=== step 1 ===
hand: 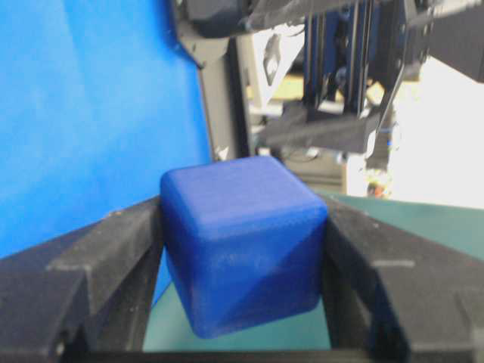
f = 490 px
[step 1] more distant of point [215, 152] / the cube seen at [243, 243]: Point [215, 152].
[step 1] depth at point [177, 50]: 645 mm.
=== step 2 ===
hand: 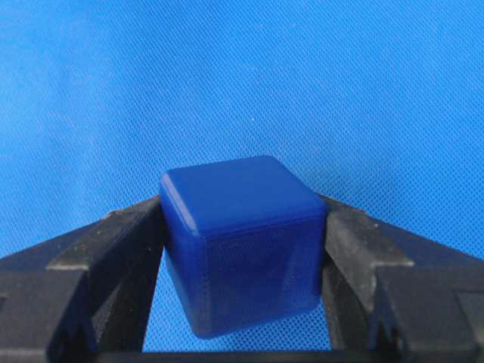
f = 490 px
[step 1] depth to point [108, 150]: 538 mm.
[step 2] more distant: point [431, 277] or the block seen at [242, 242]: The block seen at [242, 242].
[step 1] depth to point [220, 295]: 129 mm.
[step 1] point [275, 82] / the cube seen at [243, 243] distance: 1054 mm.
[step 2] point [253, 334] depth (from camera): 183 mm.
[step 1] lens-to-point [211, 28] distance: 645 mm.
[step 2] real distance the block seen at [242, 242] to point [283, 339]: 73 mm.
